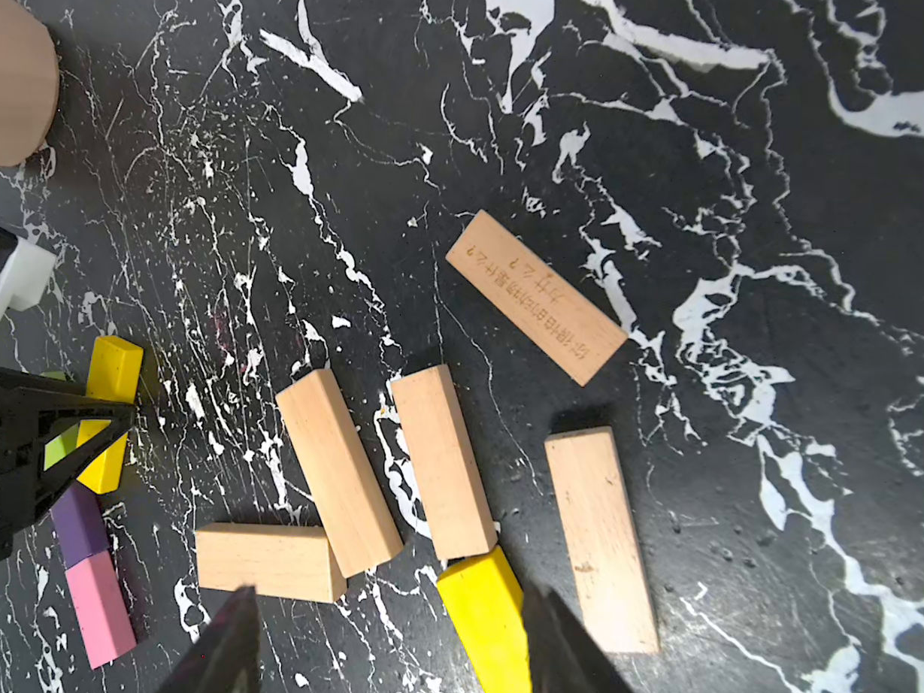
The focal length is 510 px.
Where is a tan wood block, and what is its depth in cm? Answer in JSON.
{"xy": [500, 265], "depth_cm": 20.7}
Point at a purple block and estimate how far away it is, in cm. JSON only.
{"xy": [79, 522], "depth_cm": 32.9}
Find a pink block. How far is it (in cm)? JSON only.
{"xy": [109, 638], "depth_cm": 31.5}
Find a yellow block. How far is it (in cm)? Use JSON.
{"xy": [480, 591], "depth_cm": 20.9}
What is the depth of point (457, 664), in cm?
22.9
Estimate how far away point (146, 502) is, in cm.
32.3
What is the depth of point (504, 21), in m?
0.222
